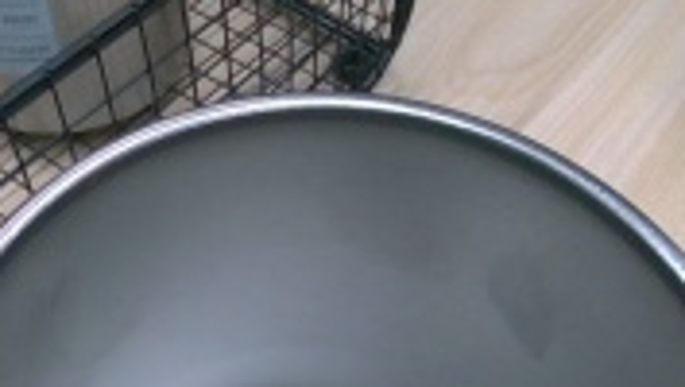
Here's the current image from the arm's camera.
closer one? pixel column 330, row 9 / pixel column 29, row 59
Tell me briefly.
Pretty sure it's pixel column 29, row 59.
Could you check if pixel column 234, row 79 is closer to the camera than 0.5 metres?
Yes.
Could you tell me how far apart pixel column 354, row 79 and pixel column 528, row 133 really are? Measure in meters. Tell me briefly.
About 0.066 metres apart.
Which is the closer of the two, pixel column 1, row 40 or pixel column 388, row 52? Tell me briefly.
Pixel column 1, row 40, by the look of it.
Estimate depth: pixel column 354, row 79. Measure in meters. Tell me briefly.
It's 0.319 metres away.
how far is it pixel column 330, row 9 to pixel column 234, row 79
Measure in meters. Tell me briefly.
Estimated: 0.055 metres.
